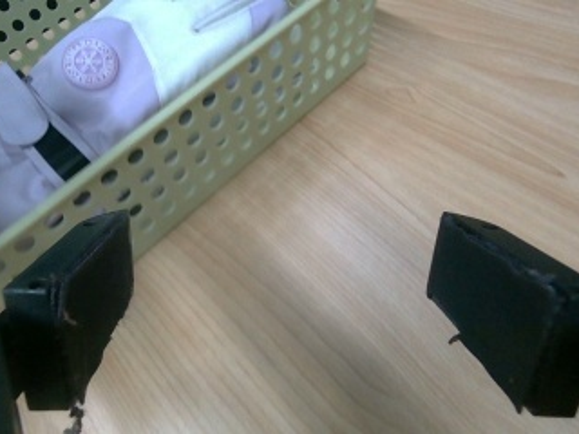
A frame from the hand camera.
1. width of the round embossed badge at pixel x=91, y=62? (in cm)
3.0 cm
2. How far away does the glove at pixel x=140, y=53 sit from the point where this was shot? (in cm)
22.2 cm
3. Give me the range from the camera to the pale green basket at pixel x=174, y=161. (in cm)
19.8 cm
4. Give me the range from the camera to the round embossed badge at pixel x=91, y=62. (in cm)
21.8 cm
